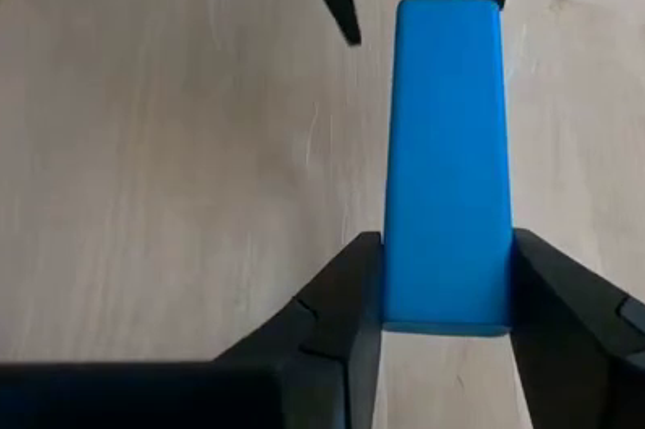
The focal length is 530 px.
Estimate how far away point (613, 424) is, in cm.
5.9
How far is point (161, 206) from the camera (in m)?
0.172
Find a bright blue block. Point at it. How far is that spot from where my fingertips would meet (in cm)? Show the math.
Where the fingertips would meet: pixel (440, 253), depth ≈ 10.9 cm
Bright blue block: pixel (446, 219), depth ≈ 10.0 cm
Forward = object depth - fingertip depth = 10.0 - 10.9 = -0.9 cm
Right of the fingertips ≈ 0.0 cm
Down from the fingertips ≈ -0.8 cm
Distance = √(forward² + right² + down²) = √((-0.9)² + 0.0² + (-0.8)²) = 1.2 cm
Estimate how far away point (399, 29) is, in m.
0.123
